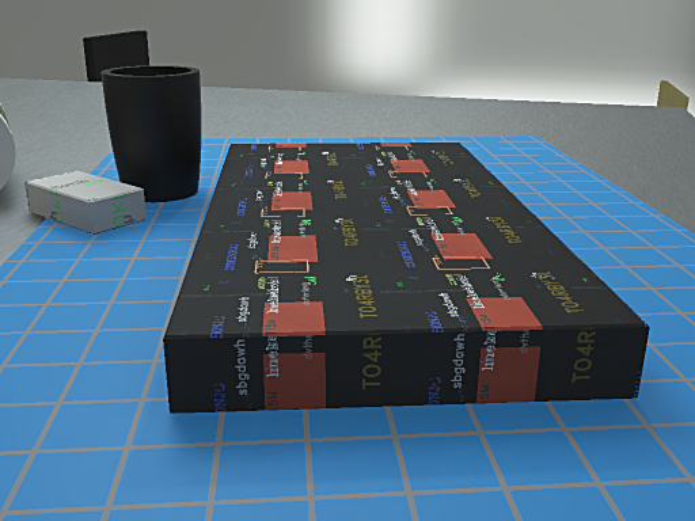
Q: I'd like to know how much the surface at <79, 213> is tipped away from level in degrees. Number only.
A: 90
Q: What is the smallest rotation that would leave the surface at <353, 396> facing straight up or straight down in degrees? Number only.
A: 90
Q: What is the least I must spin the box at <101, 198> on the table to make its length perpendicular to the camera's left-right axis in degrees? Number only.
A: 52
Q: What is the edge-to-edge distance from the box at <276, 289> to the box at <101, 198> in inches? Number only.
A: 1.5
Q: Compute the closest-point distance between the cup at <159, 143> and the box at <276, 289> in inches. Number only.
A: 0.6
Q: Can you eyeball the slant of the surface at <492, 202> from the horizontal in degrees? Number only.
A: 0
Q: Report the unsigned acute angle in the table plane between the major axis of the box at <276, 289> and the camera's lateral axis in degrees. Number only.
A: 86
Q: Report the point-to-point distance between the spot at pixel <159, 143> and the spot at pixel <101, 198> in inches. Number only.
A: 2.1
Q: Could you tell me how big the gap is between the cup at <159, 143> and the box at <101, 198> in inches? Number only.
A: 0.6
